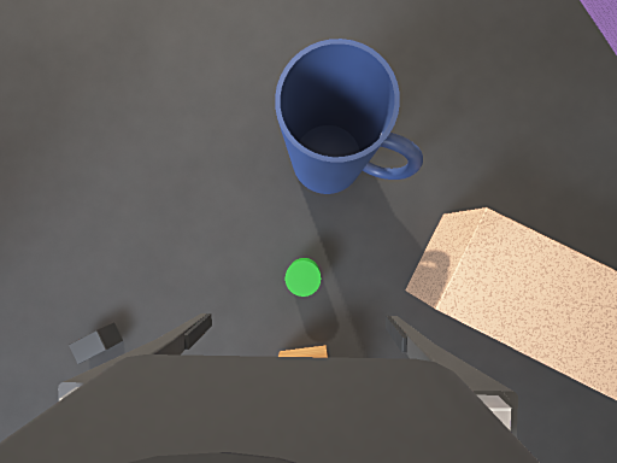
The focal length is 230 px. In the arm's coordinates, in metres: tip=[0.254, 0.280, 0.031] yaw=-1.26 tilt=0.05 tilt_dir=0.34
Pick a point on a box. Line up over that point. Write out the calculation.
Box: at (524, 293)
Where the gripper would land: (303, 291)
Error right in the image ≈ 0.171 m
Error up in the image ≈ 0.010 m
Image right, in the arm's axes = (cos(yaw), sin(yaw)) = (cos(-1.26), sin(-1.26)) = (0.306, -0.952)
Image up, in the arm's axes = (-sin(yaw), cos(yaw)) = (0.952, 0.306)
Move = error right × image right + error up × image up = 0.171 × (0.306, -0.952) + 0.010 × (0.952, 0.306) = (0.062, -0.160) m
Target = tip + move = (0.254, 0.280) + (0.062, -0.160) = (0.316, 0.120) m
Length of the move = √(0.062² + (-0.160)²) = 0.172 m
Lined up already (within 0.02 m)? 0.172 ≥ 0.02, so no
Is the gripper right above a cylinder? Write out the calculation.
Cylinder: at (303, 277)
Where the gripper would land: (303, 291)
Error right in the image ≈ -0.001 m
Error up in the image ≈ 0.013 m
Image right, in the arm's axes = (cos(yaw), sin(yaw)) = (cos(-1.26), sin(-1.26)) = (0.306, -0.952)
Image up, in the arm's axes = (-sin(yaw), cos(yaw)) = (0.952, 0.306)
Move = error right × image right + error up × image up = -0.001 × (0.306, -0.952) + 0.013 × (0.952, 0.306) = (0.012, 0.005) m
Target = tip + move = (0.254, 0.280) + (0.012, 0.005) = (0.266, 0.285) m
Length of the move = √(0.012² + 0.005²) = 0.013 m
Lined up (within 0.02 m)? 0.013 < 0.02, so yes
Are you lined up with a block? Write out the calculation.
Block: at (95, 343)
Where the gripper would land: (303, 291)
Error right in the image ≈ -0.204 m
Error up in the image ≈ -0.054 m
Image right, in the arm's axes = (cos(yaw), sin(yaw)) = (cos(-1.26), sin(-1.26)) = (0.306, -0.952)
Image up, in the arm's axes = (-sin(yaw), cos(yaw)) = (0.952, 0.306)
Move = error right × image right + error up × image up = -0.204 × (0.306, -0.952) + (-0.054) × (0.952, 0.306) = (-0.114, 0.178) m
Target = tip + move = (0.254, 0.280) + (-0.114, 0.178) = (0.140, 0.458) m
Length of the move = √((-0.114)² + 0.178²) = 0.211 m
Lined up (within 0.02 m)? 0.211 ≥ 0.02, so no
